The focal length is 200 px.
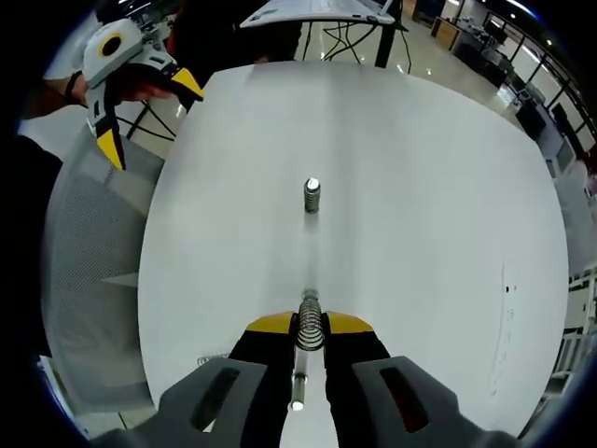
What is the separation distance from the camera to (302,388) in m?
0.165

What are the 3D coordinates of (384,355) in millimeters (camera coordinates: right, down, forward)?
(31, 51, 63)

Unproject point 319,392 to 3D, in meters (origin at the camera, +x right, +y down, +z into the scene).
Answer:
(0.015, 0.189, 0.169)

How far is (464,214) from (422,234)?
9.5 centimetres

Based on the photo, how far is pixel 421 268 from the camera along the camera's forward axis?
207 mm

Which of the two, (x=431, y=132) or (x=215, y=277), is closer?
(x=215, y=277)

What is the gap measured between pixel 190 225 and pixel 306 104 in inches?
10.14

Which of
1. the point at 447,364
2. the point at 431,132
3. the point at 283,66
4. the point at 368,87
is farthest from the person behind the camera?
the point at 283,66

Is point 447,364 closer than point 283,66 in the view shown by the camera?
Yes

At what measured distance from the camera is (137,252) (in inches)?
9.71

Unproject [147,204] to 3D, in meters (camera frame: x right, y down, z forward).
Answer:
(-0.270, -0.040, 0.255)

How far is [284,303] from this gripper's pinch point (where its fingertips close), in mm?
82

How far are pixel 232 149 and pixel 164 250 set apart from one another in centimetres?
17.2

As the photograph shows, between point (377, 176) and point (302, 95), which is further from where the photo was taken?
point (302, 95)

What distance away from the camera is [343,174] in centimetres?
24.2

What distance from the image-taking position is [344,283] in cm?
20.5

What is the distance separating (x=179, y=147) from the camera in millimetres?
264

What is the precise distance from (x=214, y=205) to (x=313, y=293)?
16.3 cm

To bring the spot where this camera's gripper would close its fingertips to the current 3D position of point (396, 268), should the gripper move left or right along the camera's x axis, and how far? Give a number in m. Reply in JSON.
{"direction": "right", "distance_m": 0.100}

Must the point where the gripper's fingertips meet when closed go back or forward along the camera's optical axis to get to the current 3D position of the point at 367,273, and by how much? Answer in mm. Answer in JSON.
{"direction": "forward", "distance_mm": 82}

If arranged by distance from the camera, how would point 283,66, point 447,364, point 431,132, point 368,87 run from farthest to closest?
1. point 283,66
2. point 368,87
3. point 431,132
4. point 447,364

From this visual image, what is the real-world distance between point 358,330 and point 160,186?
0.323m

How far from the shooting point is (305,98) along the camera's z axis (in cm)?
28.6

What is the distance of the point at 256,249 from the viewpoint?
0.710ft

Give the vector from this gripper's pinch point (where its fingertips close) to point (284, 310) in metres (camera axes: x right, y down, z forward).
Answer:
(-0.027, 0.026, 0.073)

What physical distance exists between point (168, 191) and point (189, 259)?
11.6cm

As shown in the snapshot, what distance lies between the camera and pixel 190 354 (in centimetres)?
18.0
